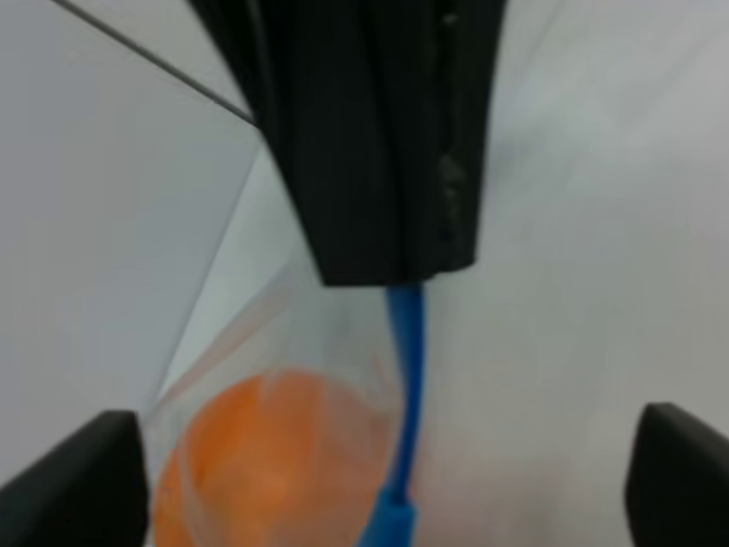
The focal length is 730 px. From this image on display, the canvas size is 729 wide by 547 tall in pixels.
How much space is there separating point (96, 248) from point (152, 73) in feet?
0.373

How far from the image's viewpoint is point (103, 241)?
42.9 centimetres

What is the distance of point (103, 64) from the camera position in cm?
42.9

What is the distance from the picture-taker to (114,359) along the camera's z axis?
1.414 ft

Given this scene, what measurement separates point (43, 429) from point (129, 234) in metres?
0.120

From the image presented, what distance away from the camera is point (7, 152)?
1.291ft

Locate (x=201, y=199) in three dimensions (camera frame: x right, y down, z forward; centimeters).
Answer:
(-10.6, -4.8, 47.6)

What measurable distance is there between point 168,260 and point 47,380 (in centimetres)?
10.1

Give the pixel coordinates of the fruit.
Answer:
(271, 468)

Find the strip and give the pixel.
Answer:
[405,336]

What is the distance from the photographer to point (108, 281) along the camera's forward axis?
43.0cm

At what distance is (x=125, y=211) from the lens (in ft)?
1.439

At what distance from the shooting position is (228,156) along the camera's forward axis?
0.489 m

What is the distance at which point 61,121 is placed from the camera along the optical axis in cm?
41.2

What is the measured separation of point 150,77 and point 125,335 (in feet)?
0.518

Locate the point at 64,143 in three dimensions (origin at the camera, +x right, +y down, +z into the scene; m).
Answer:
(-0.169, -0.073, 0.413)
